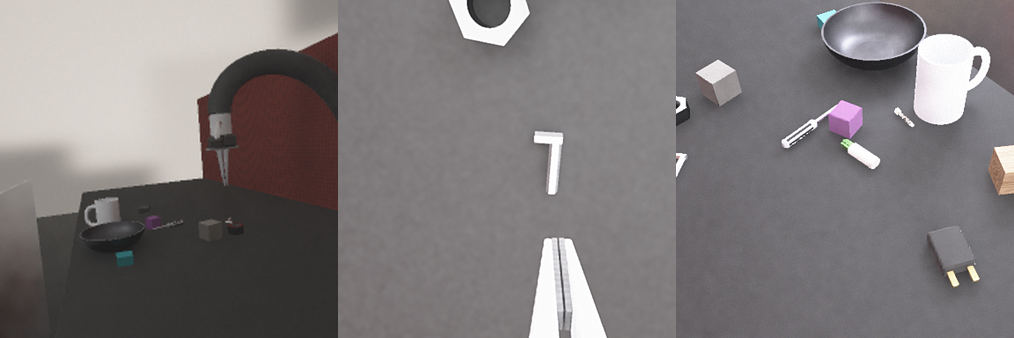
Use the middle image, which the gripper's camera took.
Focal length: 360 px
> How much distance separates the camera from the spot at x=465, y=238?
28.6cm
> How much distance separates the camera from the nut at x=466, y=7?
19.6cm
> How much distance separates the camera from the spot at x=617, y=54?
21.6cm
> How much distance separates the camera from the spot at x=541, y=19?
21.3cm
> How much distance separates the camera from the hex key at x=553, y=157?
24.2cm
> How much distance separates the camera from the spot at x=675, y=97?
22.4cm
